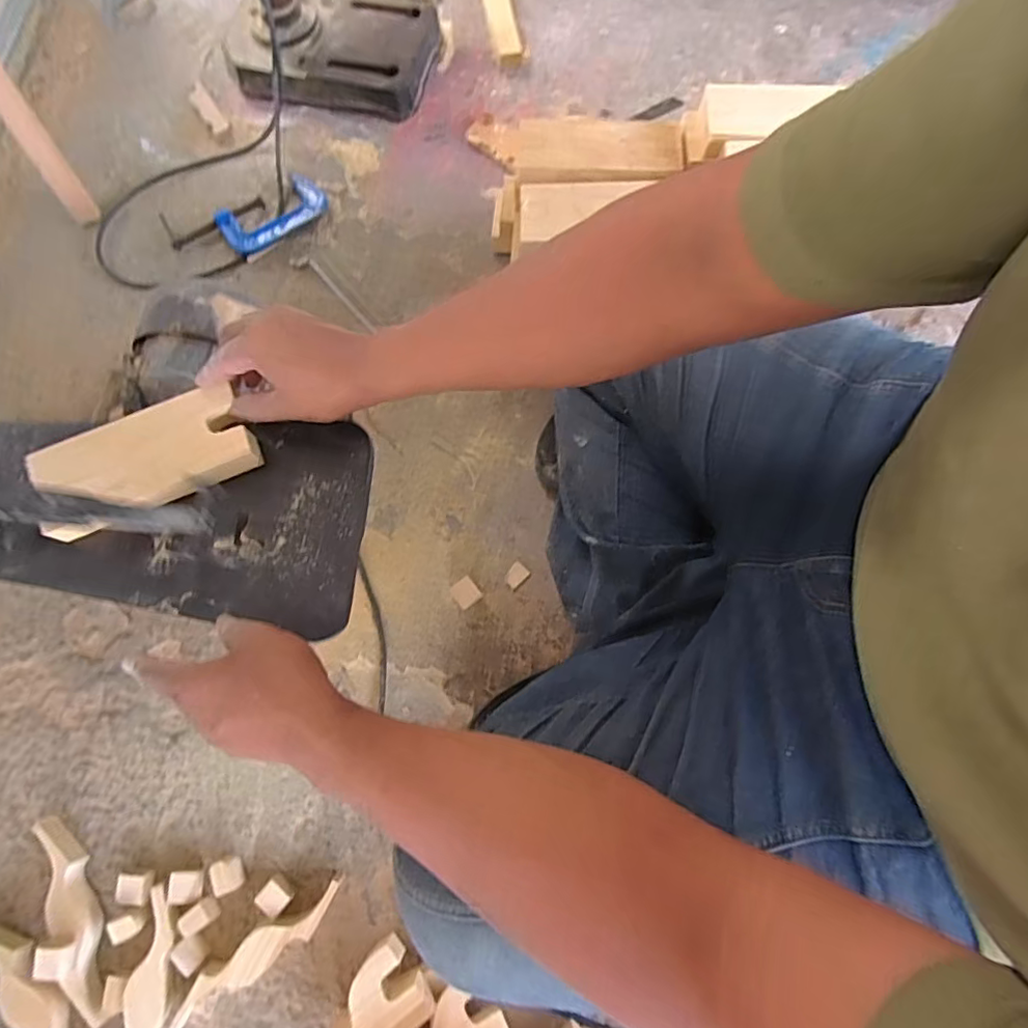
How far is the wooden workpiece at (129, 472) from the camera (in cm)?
47.7
